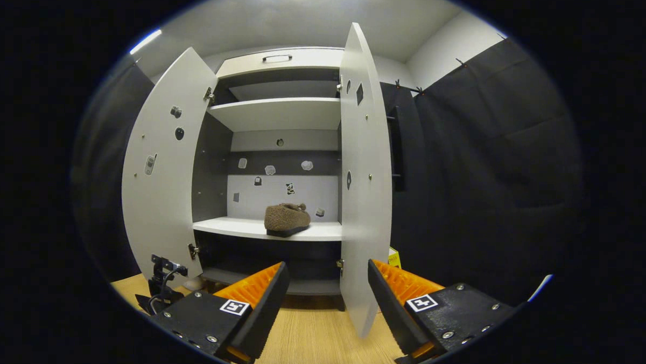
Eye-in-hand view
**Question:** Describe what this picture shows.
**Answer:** A robot gripper's two jaws point toward an open cabinet with a soft-looking item on one of its shelves, with dark curtains around the scene.

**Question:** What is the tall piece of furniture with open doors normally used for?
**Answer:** Storing things

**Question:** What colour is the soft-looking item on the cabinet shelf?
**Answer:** It is brown.

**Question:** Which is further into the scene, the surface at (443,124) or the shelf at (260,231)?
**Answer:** surface at (443,124)

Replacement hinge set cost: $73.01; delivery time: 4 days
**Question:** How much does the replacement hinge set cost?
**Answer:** $73.01

